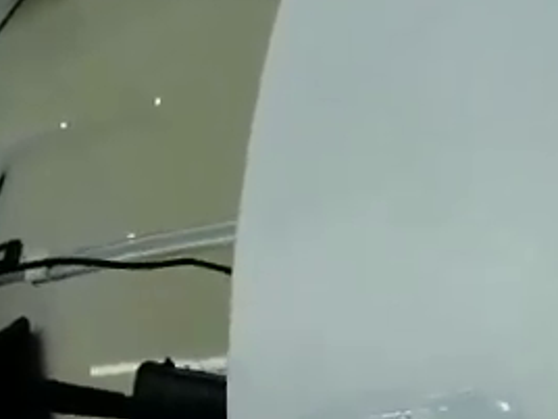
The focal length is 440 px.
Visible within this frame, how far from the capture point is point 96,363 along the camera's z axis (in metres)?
1.02

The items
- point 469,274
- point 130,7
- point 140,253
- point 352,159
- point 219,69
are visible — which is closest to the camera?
point 469,274

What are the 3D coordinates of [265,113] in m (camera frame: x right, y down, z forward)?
(-0.008, -0.046, 0.210)

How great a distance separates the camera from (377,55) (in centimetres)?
21.2

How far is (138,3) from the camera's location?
70.95 inches

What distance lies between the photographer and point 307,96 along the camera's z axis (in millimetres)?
208

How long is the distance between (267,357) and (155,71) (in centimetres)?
150.4

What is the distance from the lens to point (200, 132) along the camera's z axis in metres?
1.26

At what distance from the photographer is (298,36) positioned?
234mm

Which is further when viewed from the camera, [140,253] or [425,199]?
[140,253]

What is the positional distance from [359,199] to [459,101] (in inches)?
2.73

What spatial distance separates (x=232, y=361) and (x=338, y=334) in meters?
0.04

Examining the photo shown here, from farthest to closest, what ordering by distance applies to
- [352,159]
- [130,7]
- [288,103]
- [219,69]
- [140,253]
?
[130,7], [219,69], [140,253], [288,103], [352,159]

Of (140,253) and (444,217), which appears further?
(140,253)

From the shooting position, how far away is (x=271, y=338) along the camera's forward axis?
15.7 centimetres

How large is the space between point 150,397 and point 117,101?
3.388 feet

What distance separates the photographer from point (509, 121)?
0.577 feet

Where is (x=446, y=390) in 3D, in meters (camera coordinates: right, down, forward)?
(0.055, 0.061, 0.131)

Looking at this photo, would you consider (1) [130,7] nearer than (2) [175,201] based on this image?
No

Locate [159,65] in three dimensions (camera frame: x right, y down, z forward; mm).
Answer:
(-452, -521, 1491)

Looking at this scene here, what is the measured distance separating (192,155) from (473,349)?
115.8 cm

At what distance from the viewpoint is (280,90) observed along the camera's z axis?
21.5 cm

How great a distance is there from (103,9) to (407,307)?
2249mm
